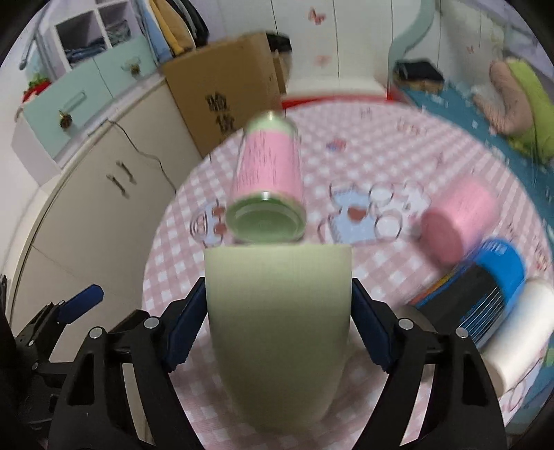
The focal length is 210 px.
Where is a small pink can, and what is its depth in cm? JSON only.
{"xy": [266, 210], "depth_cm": 15.9}
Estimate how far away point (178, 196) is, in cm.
27.1
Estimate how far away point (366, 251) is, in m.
0.178
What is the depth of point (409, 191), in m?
0.205
